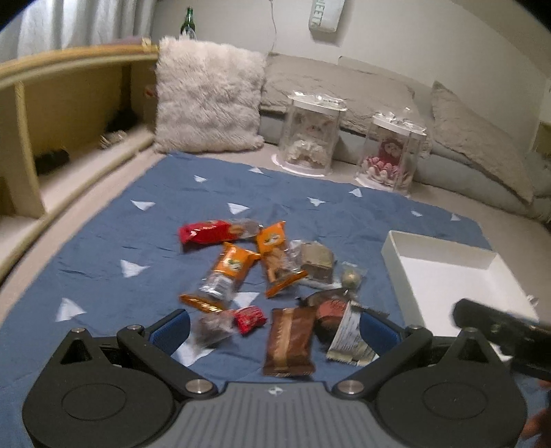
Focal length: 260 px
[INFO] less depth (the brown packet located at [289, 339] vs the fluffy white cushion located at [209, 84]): the brown packet
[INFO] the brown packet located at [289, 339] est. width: 4.7 centimeters
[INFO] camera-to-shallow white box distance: 42.2 centimeters
